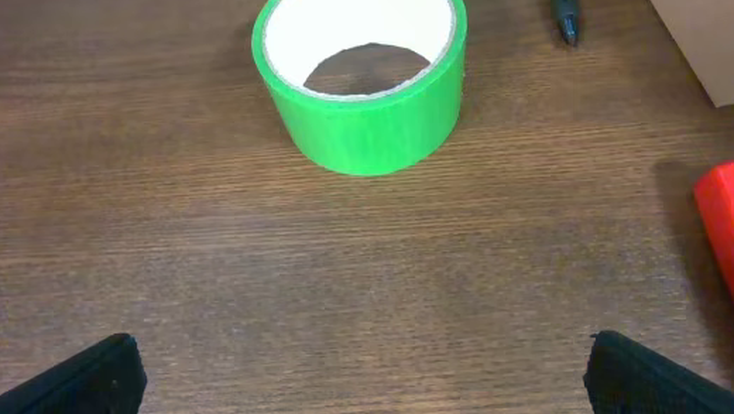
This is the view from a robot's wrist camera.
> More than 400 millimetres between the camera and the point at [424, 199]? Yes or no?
No.
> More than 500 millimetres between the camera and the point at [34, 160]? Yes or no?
No.
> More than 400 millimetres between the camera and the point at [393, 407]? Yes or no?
No.
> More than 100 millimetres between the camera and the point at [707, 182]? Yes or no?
Yes.
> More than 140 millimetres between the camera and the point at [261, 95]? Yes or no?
Yes.
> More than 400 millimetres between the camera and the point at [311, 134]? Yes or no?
No.
